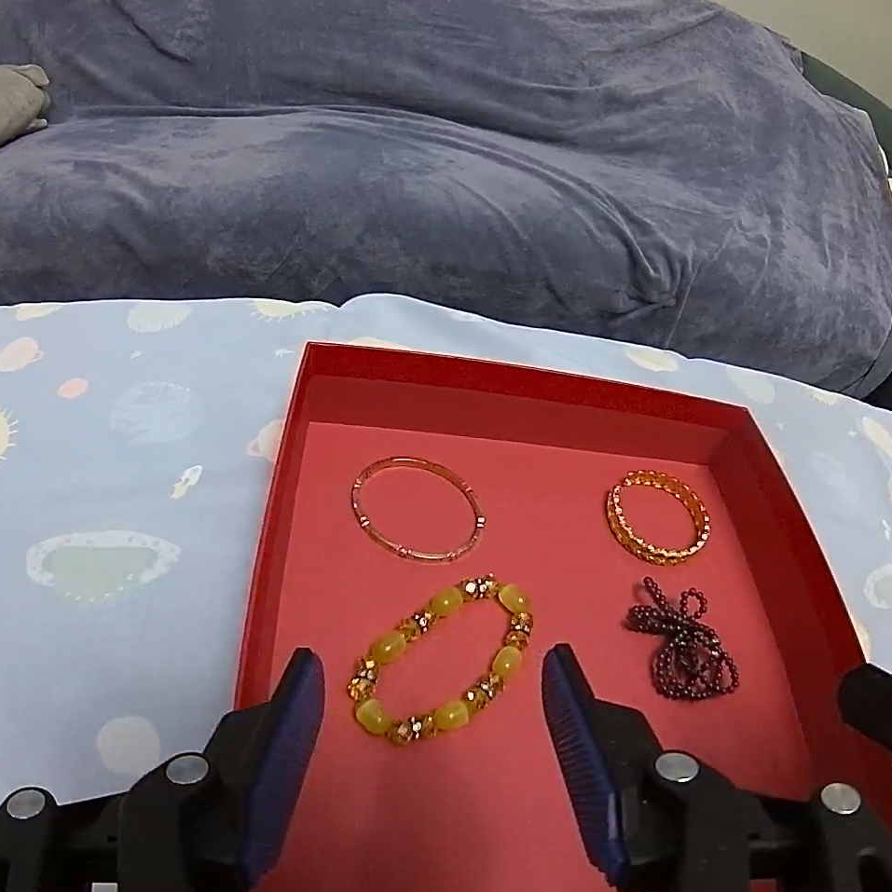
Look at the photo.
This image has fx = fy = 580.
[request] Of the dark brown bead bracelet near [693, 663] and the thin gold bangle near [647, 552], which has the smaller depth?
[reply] dark brown bead bracelet
